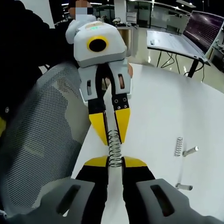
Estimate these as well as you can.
The depth of pixel 161,136 is 23.4 centimeters.
Measured in 3D, the distance from pixel 107,34 to the pin seen at 190,150 is 27.6 centimeters.
Of the pair the pin seen at 190,150 and pixel 75,142, the one farther out is pixel 75,142.
